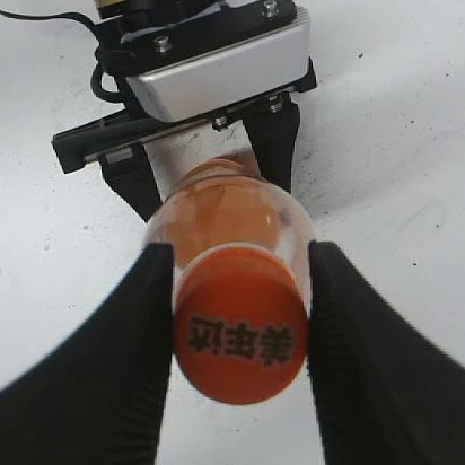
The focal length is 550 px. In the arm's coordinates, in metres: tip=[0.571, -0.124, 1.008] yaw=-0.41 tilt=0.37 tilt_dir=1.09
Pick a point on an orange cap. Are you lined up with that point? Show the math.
Orange cap: at (240, 336)
Where the gripper would land: (243, 290)
Error right in the image ≈ -0.001 m
Error up in the image ≈ -0.005 m
Image right, in the arm's axes = (cos(yaw), sin(yaw)) = (cos(-0.41), sin(-0.41)) = (0.917, -0.399)
Image up, in the arm's axes = (-sin(yaw), cos(yaw)) = (0.399, 0.917)
Move = error right × image right + error up × image up = -0.001 × (0.917, -0.399) + (-0.005) × (0.399, 0.917) = (-0.003, -0.004) m
Target = tip + move = (0.571, -0.124) + (-0.003, -0.004) = (0.568, -0.128) m
Length of the move = √((-0.003)² + (-0.004)²) = 0.005 m
Lined up (within 0.02 m)? 0.005 < 0.02, so yes
